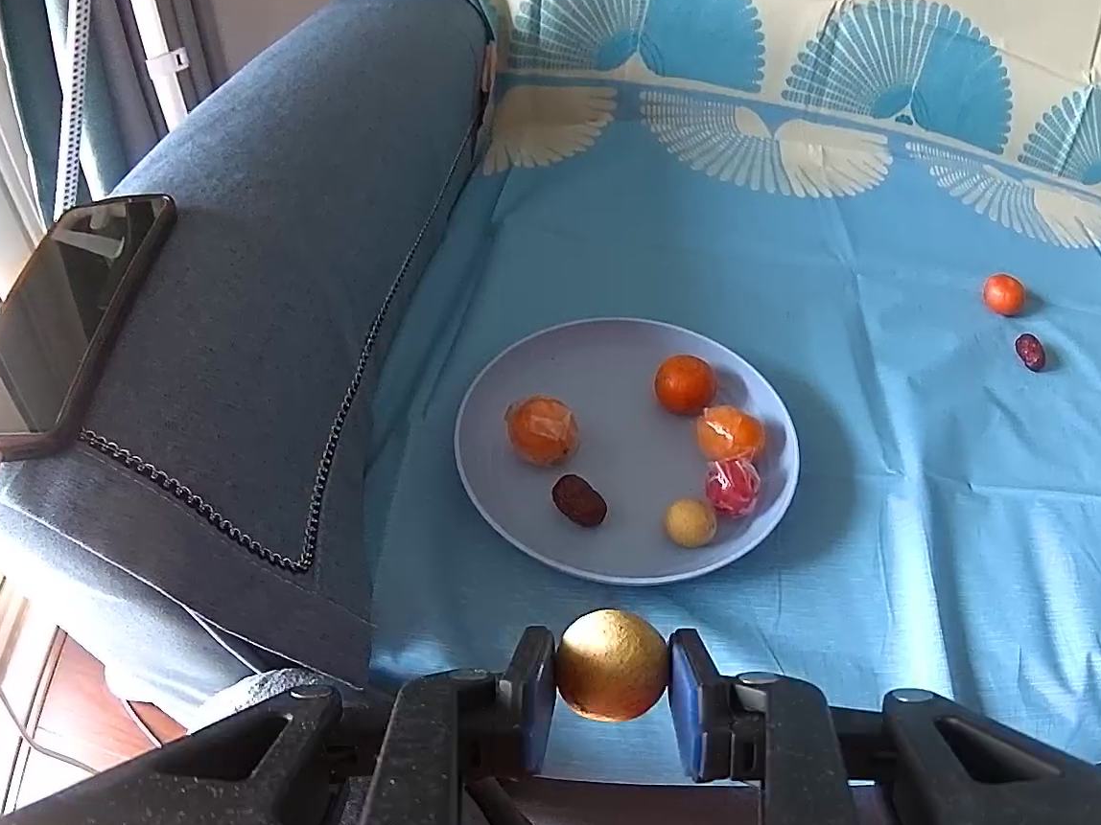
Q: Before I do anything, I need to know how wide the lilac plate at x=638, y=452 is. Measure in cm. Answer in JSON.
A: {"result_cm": 19.4}
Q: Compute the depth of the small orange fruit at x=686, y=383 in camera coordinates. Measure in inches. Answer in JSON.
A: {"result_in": 16.7}
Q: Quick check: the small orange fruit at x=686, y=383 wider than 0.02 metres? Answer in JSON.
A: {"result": true}
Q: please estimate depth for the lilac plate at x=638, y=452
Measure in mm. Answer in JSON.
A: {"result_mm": 414}
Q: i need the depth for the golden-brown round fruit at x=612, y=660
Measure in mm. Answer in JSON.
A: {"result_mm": 130}
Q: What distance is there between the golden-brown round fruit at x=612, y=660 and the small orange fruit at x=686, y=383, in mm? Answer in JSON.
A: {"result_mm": 310}
